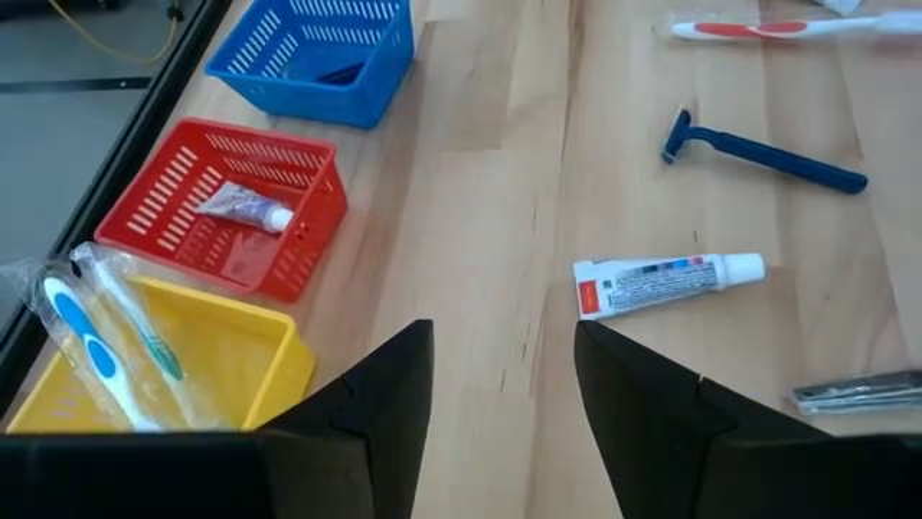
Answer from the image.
(1) Which way should the gripper move sideways to back away from the white tube at [623, 286], right or left, from the camera's view?
(A) left (B) right
Solution: (A)
(2) If the photo were flipped horizontally, which side would the yellow basket at [238, 346] be on, right or left?
(A) right (B) left
Solution: (A)
